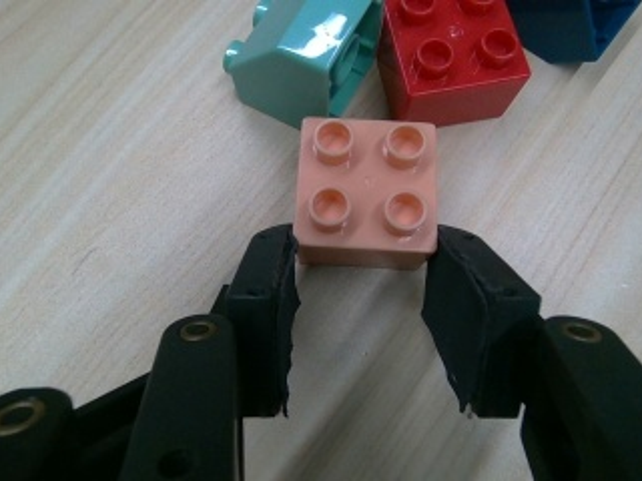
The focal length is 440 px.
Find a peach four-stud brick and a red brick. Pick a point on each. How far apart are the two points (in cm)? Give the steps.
Peach four-stud brick: pixel (366, 193), depth ~ 8.5 cm
Red brick: pixel (452, 55), depth ~ 10.3 cm
Offset in the image plane ~ 4.2 cm
Depth offset = 10.3 - 8.5 = 1.8 cm
Total distance = sqrt(offset in the image plane**2 + depth offset**2) = sqrt(4.2**2 + 1.8**2) = 4.6 cm
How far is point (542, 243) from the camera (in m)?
0.12
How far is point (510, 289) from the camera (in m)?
0.07
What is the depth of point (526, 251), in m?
0.12
